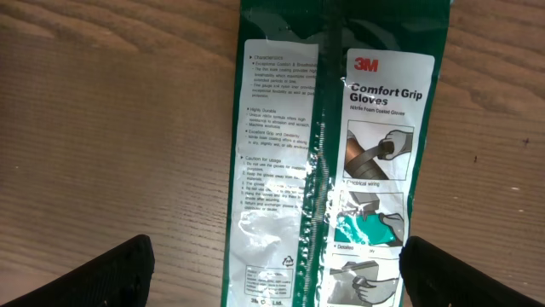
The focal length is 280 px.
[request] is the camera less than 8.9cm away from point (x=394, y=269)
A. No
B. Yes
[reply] A
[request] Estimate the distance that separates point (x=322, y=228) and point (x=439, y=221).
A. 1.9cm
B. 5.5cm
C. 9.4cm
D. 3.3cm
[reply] C
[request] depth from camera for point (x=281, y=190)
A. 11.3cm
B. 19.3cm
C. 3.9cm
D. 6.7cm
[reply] B
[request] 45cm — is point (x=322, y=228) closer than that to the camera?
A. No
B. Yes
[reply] B
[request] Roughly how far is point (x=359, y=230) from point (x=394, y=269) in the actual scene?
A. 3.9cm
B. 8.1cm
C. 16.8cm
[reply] A
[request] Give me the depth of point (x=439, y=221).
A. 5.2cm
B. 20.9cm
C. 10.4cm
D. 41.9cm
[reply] B
